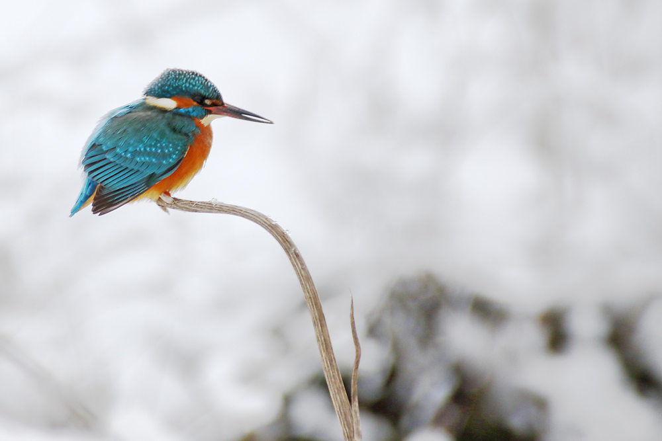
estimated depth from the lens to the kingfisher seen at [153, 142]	44.3 centimetres
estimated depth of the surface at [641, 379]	49.5 centimetres
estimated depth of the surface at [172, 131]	45.0 centimetres
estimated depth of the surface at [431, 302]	55.9 centimetres
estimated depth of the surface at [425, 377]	53.8 centimetres
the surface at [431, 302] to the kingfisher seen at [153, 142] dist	24.1 centimetres
